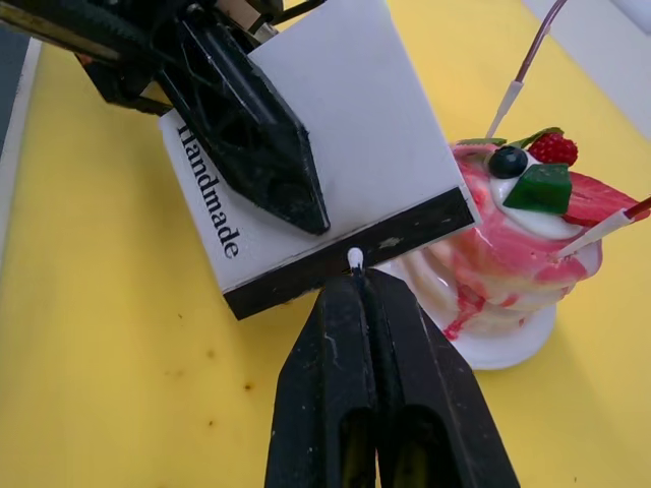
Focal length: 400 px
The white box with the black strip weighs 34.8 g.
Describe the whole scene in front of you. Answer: On a yellow surface, one black gripper is at a white box printed with lettering, while your own gripper holds something with a small white tip near the box's black edge. To the right is a layered dessert with pink sauce, a red berry, a dark blue berry and green pieces on top. Thin red sticks with white ends are stuck into the dessert.
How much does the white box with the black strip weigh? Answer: The white box weighs 34.8 g.
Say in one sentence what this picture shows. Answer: Two black robot grippers work over a yellow surface, with a white box that has a black strip between them and a fruit-topped dessert next to it.
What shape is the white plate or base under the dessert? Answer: Round
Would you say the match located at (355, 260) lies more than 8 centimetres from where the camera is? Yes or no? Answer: yes
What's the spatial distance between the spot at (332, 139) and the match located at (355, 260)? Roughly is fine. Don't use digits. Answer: four centimetres
